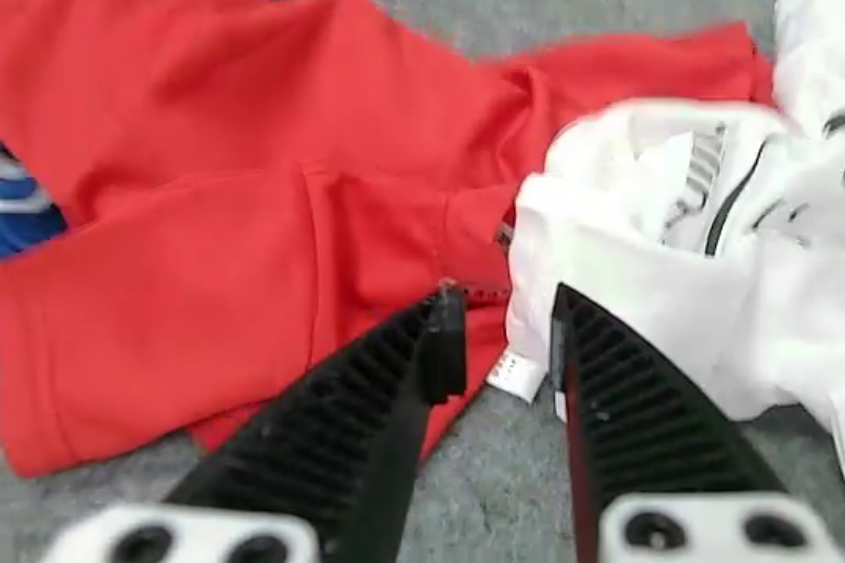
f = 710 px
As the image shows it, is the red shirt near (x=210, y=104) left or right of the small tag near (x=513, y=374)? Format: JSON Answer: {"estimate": "left"}
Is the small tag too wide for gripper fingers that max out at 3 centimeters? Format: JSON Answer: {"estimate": false}
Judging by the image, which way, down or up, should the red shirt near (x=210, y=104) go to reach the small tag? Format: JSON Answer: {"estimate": "down"}
